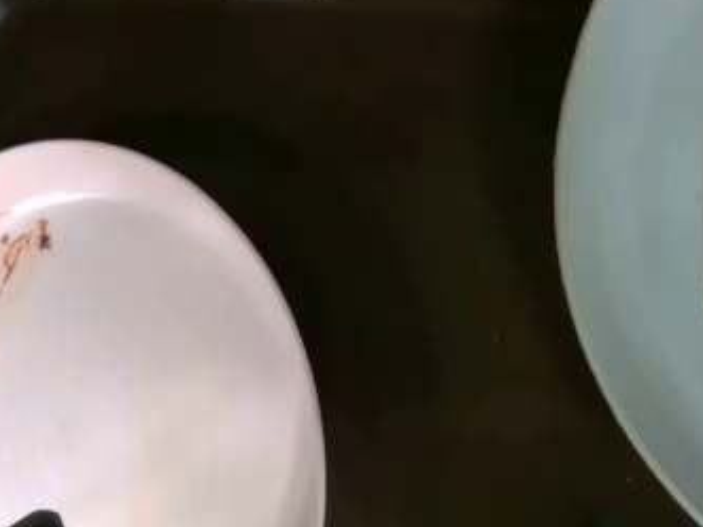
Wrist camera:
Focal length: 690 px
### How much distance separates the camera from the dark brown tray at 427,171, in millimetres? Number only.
185

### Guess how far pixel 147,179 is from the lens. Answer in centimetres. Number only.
19.3

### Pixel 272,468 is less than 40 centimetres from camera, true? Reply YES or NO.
YES.

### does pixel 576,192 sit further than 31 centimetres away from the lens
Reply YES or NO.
NO.

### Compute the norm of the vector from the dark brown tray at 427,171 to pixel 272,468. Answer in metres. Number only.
0.090

